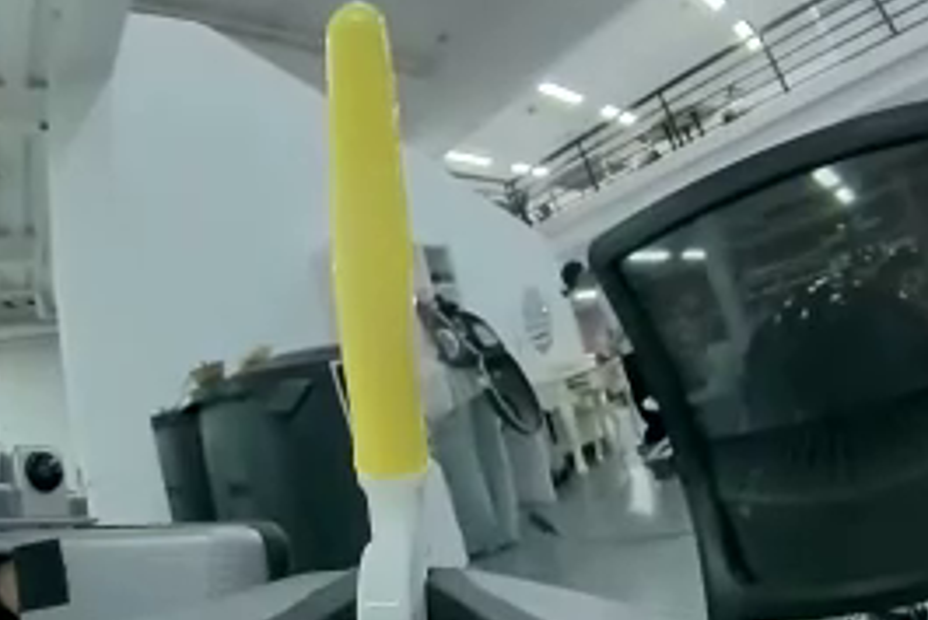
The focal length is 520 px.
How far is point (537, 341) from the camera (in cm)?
405.5
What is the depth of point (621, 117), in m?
5.76
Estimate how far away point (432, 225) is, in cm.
386.7
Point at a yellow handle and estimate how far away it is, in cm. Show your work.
Location: (362, 78)
Endpoints: (354, 4), (388, 476)
Span in pixels = sqrt((388 - 354)^2 + (476 - 4)^2) = 473 px
True span: about 7.5 cm
Depth = focal length * true span / span in pixels = 520 * 7.5 / 473 = 8.2 cm
